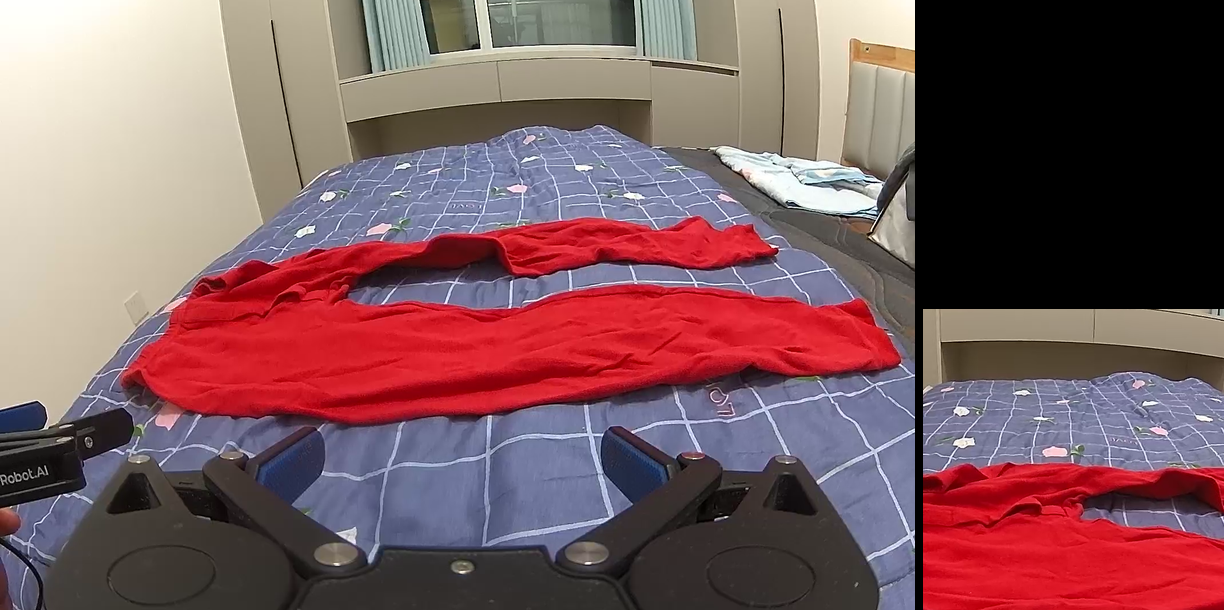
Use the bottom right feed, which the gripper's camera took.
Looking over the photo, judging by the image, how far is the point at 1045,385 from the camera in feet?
4.305

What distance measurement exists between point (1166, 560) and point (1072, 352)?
1729mm

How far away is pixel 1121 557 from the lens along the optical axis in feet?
1.256

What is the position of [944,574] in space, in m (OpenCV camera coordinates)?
(-0.113, 0.099, 0.340)

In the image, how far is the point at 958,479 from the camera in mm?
458

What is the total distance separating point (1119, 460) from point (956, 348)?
1531 millimetres

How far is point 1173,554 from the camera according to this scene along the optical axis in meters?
0.394

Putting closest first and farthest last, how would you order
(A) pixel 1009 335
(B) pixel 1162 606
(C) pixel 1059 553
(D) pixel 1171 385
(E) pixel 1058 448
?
1. (B) pixel 1162 606
2. (C) pixel 1059 553
3. (E) pixel 1058 448
4. (D) pixel 1171 385
5. (A) pixel 1009 335

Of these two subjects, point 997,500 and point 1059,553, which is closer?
point 1059,553

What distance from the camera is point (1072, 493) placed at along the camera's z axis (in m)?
0.477

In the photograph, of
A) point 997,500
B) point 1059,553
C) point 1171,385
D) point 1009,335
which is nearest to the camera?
point 1059,553

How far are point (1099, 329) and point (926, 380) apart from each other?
2.708 feet

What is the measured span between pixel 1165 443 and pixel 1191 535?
386mm

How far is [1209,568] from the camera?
385 mm

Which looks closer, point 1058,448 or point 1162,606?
point 1162,606

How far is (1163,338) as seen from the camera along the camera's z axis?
6.115ft

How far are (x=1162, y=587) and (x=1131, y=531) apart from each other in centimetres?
8.2

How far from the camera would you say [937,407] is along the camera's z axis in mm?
976

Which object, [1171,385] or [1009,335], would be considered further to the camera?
[1009,335]

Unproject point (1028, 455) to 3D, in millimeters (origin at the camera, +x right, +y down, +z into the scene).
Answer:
(-72, -6, 669)

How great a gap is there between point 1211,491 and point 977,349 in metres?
1.719

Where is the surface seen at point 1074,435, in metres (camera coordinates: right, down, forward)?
(0.002, -0.047, 0.799)

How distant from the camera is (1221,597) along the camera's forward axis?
0.331m
